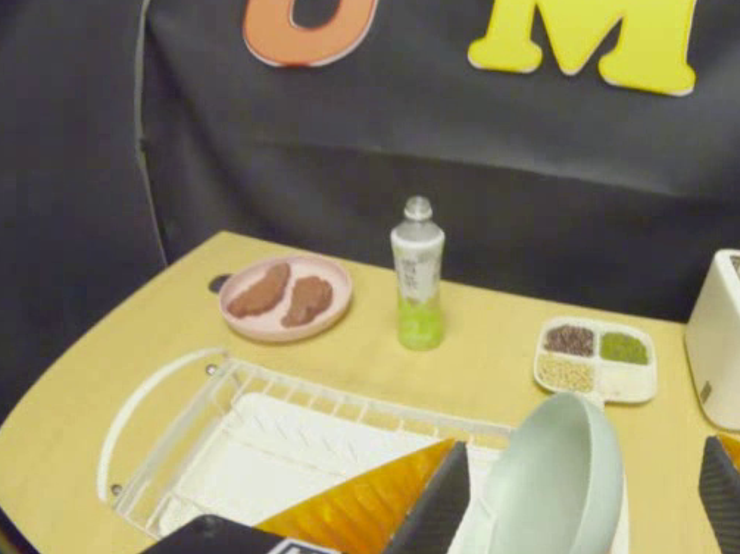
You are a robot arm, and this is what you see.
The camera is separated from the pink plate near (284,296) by 72 centimeters.
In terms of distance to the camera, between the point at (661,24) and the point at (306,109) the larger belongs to the point at (306,109).
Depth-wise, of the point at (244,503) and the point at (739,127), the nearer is the point at (244,503).
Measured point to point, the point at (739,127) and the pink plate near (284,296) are 74 centimeters apart.
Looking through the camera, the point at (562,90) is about 60 centimeters away.
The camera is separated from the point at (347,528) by 10 centimeters.
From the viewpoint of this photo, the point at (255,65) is 79 centimeters away.
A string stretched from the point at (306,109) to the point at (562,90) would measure 44 centimeters.
